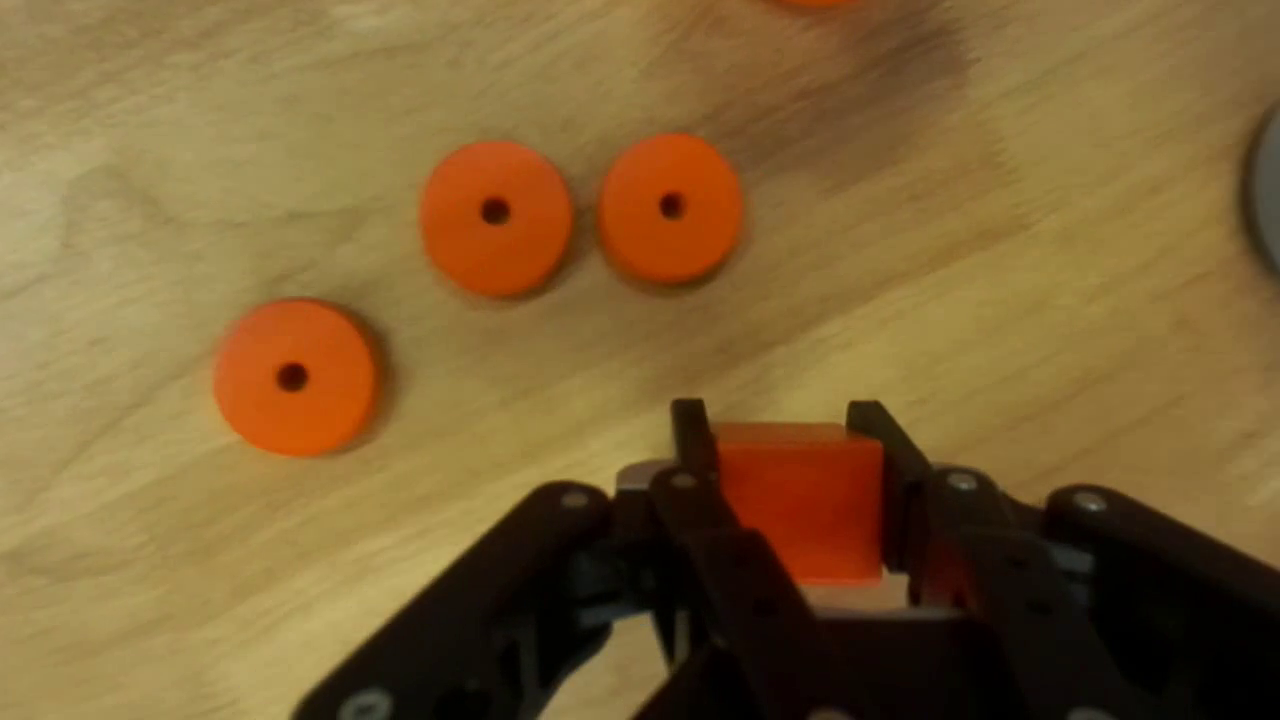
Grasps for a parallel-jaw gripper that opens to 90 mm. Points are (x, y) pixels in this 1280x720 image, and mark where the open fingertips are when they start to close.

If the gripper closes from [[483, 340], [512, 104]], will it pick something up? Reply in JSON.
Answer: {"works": true}

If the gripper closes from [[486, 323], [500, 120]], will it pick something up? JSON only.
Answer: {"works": true}

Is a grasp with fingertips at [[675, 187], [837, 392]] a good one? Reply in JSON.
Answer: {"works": false, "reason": "finger_hits_object"}

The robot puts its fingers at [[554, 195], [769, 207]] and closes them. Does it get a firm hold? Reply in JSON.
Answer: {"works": false, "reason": "blocked"}

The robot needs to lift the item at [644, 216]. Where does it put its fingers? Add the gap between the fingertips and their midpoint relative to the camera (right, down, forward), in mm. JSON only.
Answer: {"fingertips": [[583, 133], [743, 292]], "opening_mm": 57, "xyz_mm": [6, -38, 188]}

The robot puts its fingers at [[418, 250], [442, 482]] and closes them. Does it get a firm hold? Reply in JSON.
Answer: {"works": false, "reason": "misses"}

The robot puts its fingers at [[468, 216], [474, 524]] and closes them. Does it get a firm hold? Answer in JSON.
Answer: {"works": false, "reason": "misses"}

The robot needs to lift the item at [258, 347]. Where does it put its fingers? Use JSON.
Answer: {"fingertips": [[298, 254], [314, 493]]}

